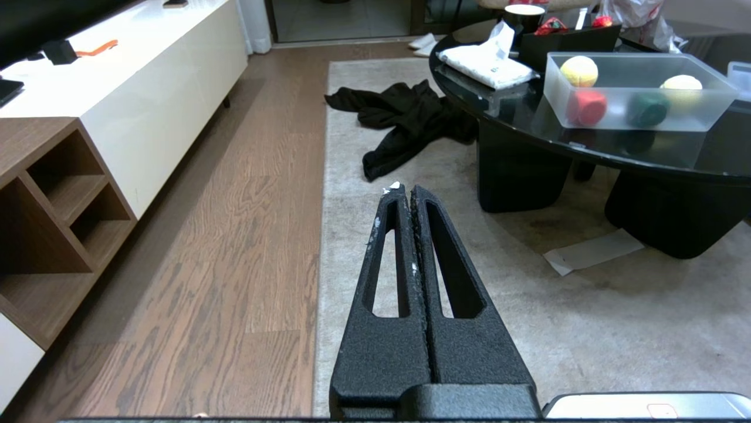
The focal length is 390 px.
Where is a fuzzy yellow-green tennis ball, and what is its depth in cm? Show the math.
Pixel: (579, 68)
Opposite edges: (570, 82), (592, 60)
Apparent size = √((592 - 570)² + (82 - 60)²) = 31 px
Physical size ≈ 5.3 cm
Depth = focal length · physical size / apparent size = 390 · 5.3 / 31 = 66.7 cm
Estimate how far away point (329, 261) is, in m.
1.012
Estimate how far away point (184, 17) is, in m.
1.352
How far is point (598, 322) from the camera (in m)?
0.841
